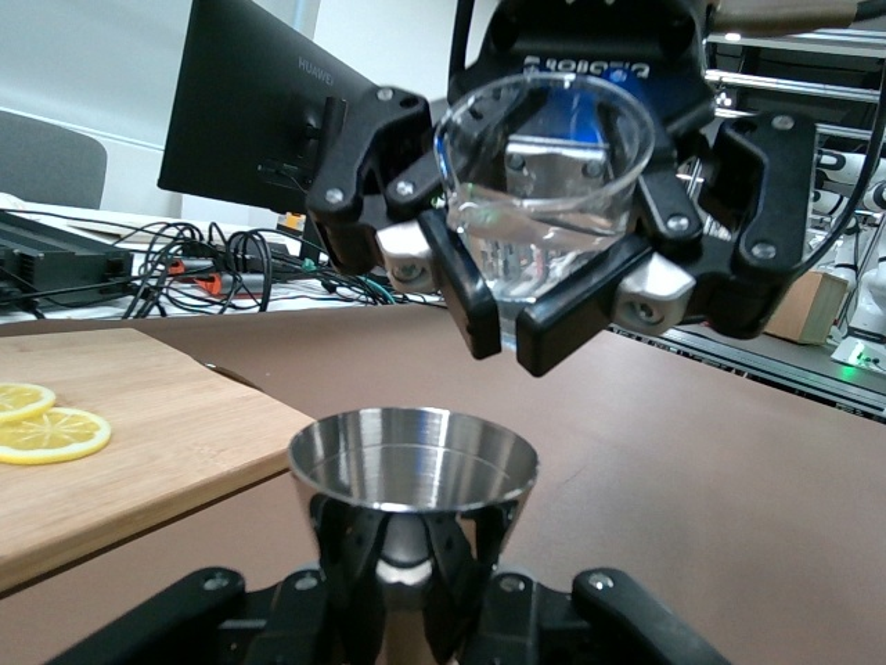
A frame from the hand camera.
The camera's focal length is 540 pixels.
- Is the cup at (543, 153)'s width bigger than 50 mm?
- Yes.
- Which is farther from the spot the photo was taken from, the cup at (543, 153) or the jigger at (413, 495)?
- The cup.
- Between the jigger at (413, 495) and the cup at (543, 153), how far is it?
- 110 mm.
